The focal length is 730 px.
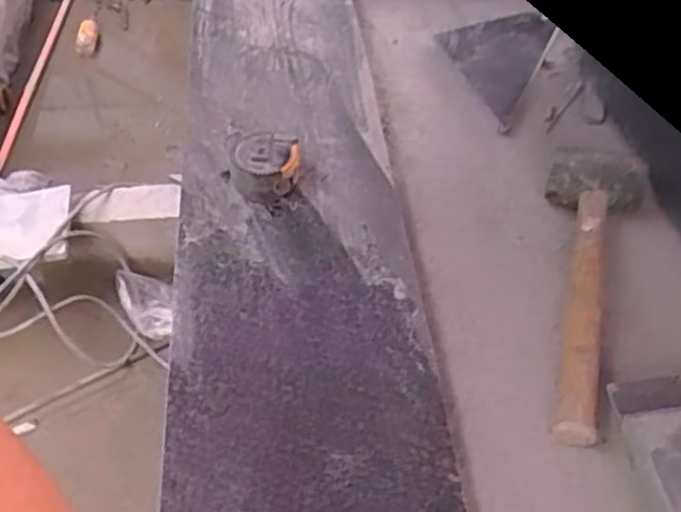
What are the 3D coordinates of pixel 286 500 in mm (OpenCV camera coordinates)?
(-39, 178, 530)

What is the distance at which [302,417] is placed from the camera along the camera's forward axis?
1.889 feet

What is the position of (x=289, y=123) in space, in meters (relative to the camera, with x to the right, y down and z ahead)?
(-0.058, -0.151, 0.833)

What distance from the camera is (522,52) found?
957 millimetres

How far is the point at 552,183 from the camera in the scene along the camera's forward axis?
0.752m

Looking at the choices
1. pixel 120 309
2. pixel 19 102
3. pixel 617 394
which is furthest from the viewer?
pixel 19 102

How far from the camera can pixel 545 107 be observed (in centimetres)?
89.2

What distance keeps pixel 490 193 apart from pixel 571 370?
0.268 metres

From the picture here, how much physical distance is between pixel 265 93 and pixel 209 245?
0.281 metres

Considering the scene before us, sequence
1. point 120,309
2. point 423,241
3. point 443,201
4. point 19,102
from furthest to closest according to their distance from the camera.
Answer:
point 19,102 > point 120,309 > point 443,201 > point 423,241

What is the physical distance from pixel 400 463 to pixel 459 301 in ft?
0.685

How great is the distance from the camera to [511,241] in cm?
76.2

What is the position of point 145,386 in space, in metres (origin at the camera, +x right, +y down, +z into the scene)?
(-0.420, 0.280, 1.567)

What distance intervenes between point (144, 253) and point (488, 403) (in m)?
1.189

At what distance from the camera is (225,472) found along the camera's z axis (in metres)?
0.545

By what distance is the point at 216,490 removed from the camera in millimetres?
536

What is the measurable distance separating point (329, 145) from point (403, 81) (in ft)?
0.625

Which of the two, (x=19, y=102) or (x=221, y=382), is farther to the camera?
(x=19, y=102)

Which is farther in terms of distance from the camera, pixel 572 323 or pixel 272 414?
pixel 572 323

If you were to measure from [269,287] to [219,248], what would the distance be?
72 mm

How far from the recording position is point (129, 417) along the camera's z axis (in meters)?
1.558

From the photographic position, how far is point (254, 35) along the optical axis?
37.22 inches

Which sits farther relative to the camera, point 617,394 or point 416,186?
point 416,186
